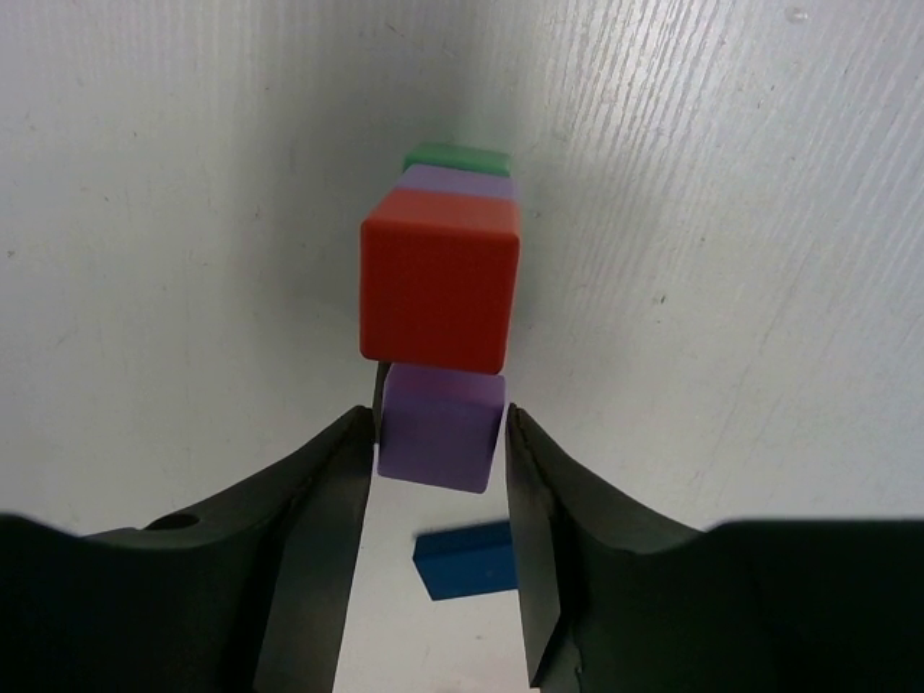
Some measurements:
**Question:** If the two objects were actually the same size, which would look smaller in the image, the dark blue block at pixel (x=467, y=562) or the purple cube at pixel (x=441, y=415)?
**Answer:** the dark blue block

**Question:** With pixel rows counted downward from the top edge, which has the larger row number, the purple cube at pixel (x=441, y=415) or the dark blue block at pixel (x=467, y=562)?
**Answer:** the dark blue block

